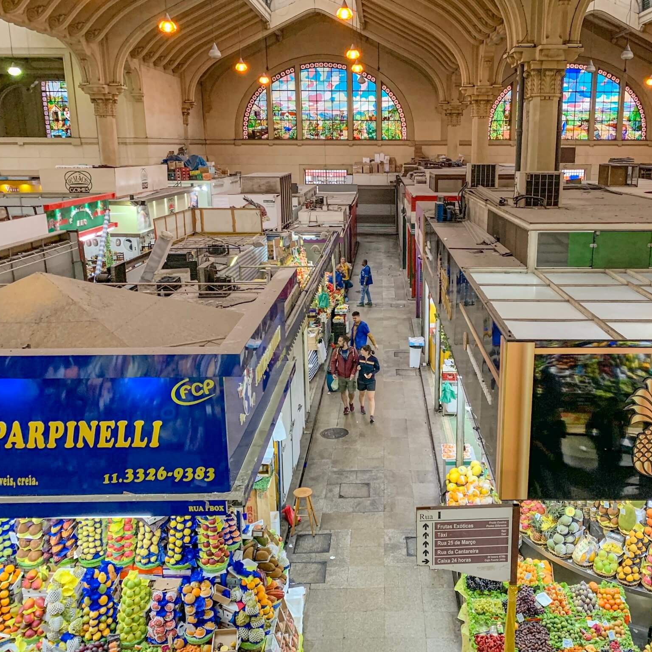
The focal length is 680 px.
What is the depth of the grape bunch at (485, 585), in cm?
580.1
